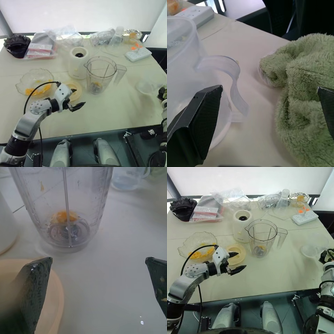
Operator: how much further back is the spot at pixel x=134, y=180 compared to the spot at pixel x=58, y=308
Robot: Roughly 0.256 m.
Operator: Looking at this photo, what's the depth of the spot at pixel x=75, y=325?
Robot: Roughly 0.152 m.
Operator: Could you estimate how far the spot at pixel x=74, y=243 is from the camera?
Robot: Roughly 0.229 m.
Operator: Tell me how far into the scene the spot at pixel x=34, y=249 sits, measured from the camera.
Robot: Roughly 0.236 m.
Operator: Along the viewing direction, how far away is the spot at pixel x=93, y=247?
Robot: Roughly 0.238 m.
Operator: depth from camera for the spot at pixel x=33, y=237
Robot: Roughly 0.256 m.
